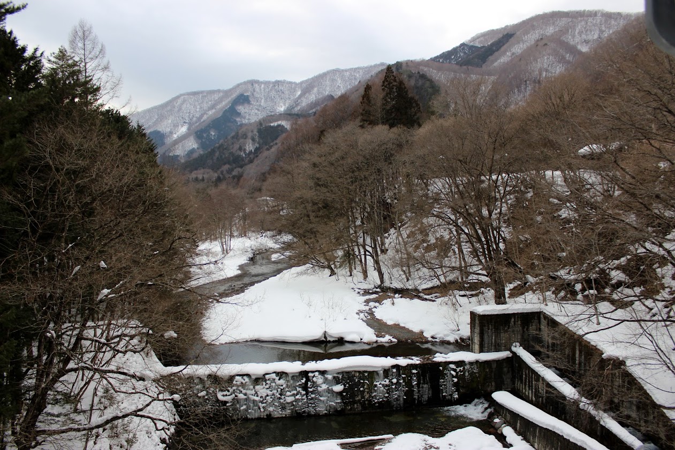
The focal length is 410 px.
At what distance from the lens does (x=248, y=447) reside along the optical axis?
1130cm

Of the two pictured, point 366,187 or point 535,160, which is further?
point 366,187

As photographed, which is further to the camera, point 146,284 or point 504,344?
point 504,344

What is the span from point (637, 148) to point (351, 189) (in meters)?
17.0

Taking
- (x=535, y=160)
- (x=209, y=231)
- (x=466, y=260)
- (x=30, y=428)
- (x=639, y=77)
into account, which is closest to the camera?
(x=30, y=428)

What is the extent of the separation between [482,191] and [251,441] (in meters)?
13.1

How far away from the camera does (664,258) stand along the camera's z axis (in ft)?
28.4

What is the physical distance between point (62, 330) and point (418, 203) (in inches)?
579

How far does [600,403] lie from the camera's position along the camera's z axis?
29.7 feet

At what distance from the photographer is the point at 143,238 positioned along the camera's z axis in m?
11.6

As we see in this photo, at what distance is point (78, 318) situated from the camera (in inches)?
513

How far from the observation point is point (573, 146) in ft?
44.5

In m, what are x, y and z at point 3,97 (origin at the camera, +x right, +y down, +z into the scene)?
(-6.19, -2.36, 7.56)

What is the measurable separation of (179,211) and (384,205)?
15.2m

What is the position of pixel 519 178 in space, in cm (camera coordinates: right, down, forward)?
(832, -213, 1866)

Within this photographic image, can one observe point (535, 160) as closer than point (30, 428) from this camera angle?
No

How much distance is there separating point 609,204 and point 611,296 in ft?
9.88

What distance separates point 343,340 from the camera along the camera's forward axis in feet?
61.3

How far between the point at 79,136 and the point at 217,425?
30.0ft

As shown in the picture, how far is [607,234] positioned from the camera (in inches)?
433

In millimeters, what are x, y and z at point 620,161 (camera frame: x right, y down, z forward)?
(8257, -1845, 11922)

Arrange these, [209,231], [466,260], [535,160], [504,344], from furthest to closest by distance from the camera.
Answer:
[209,231], [466,260], [535,160], [504,344]

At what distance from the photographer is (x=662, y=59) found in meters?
10.2
